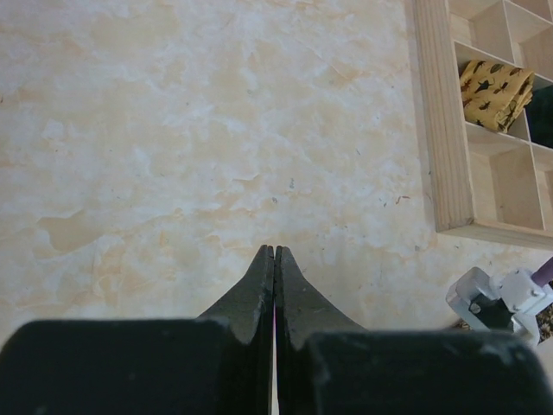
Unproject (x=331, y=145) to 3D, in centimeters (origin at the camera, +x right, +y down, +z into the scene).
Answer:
(5.6, -6.3, 38.3)

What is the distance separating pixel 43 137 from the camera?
0.276 m

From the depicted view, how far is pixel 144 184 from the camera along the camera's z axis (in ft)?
0.974

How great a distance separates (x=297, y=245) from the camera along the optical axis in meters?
0.338

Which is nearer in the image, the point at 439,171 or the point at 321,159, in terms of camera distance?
the point at 321,159

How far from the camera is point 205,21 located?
0.361m

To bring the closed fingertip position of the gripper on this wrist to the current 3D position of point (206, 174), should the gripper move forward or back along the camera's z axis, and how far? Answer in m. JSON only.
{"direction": "forward", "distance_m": 0.171}

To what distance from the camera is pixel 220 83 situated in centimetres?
34.9

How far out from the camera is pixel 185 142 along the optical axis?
32.0 cm

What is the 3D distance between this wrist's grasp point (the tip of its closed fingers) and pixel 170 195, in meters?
0.178

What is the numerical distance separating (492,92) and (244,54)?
0.911 feet

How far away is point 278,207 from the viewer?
340 millimetres

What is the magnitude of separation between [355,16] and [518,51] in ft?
0.986

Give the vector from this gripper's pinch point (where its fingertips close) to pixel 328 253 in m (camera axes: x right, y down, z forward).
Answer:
(0.049, 0.024, 0.200)

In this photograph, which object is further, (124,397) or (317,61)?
(317,61)

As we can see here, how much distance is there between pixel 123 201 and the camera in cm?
28.7

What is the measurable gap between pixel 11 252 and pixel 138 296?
3.49 inches

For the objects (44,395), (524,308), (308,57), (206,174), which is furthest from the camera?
(308,57)

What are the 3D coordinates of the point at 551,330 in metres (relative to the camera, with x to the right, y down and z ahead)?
(0.324, 0.145, 0.436)

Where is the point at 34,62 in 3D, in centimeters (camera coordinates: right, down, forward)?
(-18.9, -11.3, 28.7)

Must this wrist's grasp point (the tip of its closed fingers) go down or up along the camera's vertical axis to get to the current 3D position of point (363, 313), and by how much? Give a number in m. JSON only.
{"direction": "down", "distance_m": 0.079}

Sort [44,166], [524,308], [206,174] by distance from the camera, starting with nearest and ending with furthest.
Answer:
1. [524,308]
2. [44,166]
3. [206,174]

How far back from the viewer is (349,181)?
0.380 metres

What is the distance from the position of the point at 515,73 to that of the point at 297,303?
0.455m

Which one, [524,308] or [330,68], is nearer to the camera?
[524,308]

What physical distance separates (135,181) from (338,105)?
22.6cm

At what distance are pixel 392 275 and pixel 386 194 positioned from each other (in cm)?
8.4
